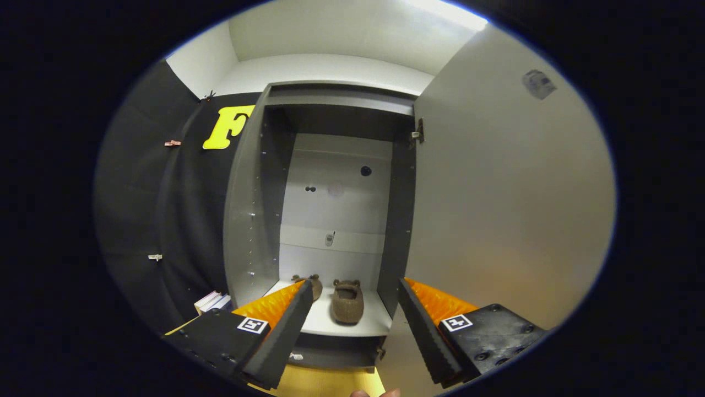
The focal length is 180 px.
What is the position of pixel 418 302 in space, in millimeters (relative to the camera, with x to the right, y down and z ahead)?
(42, 76, 102)

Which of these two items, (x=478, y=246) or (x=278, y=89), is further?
(x=278, y=89)

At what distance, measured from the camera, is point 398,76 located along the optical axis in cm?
81.3

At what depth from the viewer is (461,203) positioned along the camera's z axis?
8.06 inches

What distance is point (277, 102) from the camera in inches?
12.52

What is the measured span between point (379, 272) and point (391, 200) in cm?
28.0

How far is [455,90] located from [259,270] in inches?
23.72

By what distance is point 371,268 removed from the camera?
1.877 feet

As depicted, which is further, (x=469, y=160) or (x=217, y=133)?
(x=217, y=133)

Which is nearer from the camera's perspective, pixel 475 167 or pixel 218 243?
pixel 475 167

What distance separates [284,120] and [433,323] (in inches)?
22.68

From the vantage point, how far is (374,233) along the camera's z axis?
58.0 cm

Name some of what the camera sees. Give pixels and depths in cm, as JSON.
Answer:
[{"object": "shoe cabinet", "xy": [259, 182], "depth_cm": 36.9}]

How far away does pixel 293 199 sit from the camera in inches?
22.44

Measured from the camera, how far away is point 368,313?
1.306 feet

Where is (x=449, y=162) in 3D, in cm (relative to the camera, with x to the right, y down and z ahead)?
(13.7, -7.3, 23.7)

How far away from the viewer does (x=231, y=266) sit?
0.846 ft

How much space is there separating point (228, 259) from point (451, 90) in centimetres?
50.9
